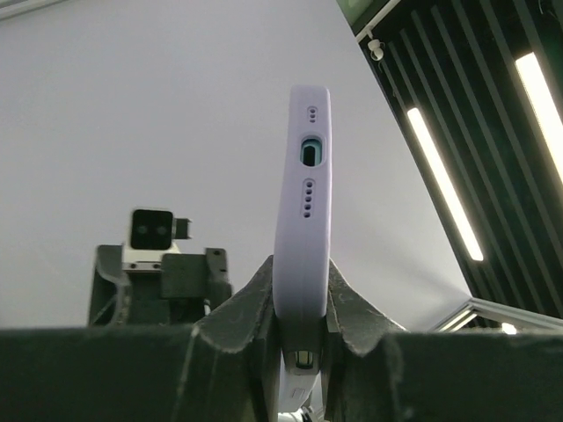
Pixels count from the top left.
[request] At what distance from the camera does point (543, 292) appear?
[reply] Approximately 7.5 ft.
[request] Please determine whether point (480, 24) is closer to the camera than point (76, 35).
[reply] nope
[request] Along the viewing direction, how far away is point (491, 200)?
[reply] Approximately 7.7 ft.
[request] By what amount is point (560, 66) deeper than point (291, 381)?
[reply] Around 4.8 ft, I think.
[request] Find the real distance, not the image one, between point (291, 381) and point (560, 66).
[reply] approx 6.7 ft
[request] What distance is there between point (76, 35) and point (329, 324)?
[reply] About 2.9 ft, straight-line.
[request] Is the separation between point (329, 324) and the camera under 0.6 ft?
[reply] yep
